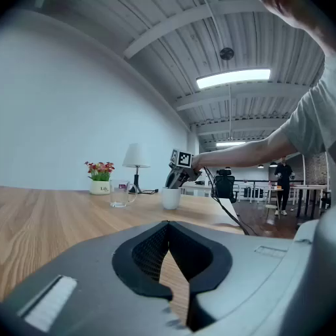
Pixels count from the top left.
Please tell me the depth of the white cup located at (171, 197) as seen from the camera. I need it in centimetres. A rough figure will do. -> Around 37 centimetres.
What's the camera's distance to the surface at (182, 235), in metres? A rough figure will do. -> Around 0.08 metres.
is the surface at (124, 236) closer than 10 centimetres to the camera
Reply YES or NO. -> YES.
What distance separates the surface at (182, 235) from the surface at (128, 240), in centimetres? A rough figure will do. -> Around 4 centimetres.
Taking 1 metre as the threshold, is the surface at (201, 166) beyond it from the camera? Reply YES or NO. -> NO.
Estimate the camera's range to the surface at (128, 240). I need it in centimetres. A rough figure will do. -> Around 6 centimetres.
